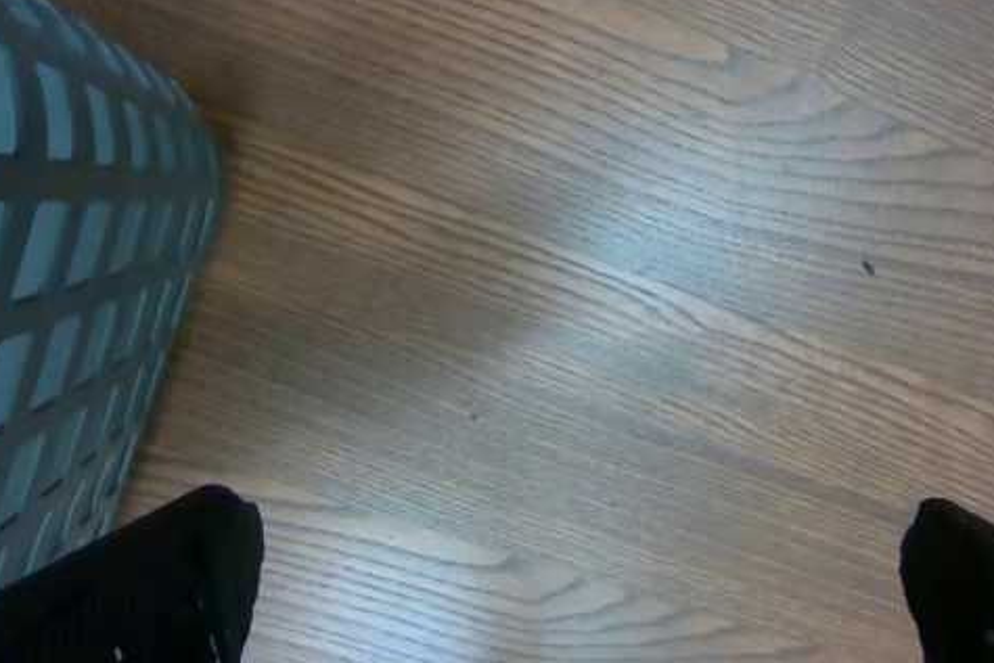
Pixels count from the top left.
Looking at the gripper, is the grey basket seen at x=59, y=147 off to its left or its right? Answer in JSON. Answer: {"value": "left"}
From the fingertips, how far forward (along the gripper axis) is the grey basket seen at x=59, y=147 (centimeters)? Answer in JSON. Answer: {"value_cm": 8.8}
